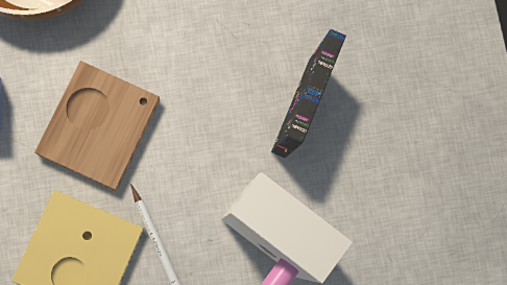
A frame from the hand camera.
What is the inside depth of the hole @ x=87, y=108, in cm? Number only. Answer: 0.4
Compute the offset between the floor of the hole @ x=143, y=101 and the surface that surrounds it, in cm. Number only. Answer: 0.5
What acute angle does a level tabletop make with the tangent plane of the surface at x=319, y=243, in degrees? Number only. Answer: 0
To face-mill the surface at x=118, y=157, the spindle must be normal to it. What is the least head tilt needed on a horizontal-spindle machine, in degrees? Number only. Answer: 90
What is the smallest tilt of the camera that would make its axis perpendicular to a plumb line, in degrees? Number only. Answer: 76
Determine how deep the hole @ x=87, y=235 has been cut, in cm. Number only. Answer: 0.8
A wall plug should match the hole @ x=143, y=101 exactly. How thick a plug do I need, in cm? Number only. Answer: 0.7
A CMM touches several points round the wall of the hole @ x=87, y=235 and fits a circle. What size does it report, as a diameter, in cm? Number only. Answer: 0.8
